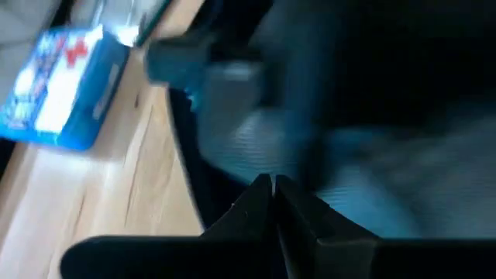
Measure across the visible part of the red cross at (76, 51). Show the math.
Real span ~ 2.9 cm
Edge pixels: (67, 60), (85, 45)
Span in pixels = sqrt((85 - 67)**2 + (60 - 45)**2) = 23 px
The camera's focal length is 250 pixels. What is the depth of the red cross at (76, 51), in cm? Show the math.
Distance = focal length * real span / span in pixels = 250 * 2.9 / 23 = 31.5 cm
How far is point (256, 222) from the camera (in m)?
0.063
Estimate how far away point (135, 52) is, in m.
0.343
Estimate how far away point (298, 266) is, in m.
0.071
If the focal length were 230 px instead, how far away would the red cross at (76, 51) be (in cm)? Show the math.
Distance = focal length * real span / span in pixels = 230 * 2.9 / 23 = 29.0 cm
